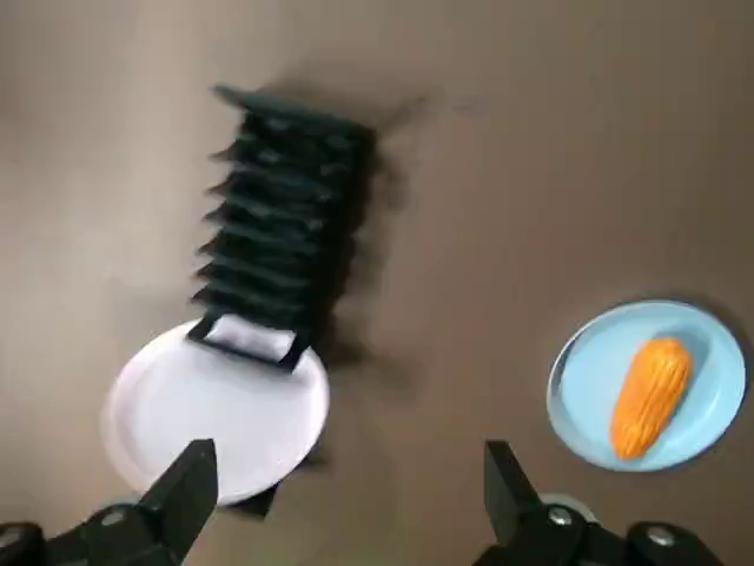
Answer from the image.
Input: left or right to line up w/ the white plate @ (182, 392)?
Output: left
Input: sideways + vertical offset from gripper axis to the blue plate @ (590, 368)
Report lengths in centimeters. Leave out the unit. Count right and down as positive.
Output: 22.4, 6.6
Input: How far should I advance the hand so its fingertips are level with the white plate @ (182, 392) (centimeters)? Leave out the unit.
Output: 26.1
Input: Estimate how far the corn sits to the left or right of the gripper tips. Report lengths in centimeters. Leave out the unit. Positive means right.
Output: 26.6
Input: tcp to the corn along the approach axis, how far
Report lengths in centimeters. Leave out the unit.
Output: 26.1
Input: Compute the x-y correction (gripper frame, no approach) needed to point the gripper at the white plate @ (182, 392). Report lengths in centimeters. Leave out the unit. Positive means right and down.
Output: -17.6, 7.6
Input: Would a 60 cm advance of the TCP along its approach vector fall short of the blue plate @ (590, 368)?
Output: no
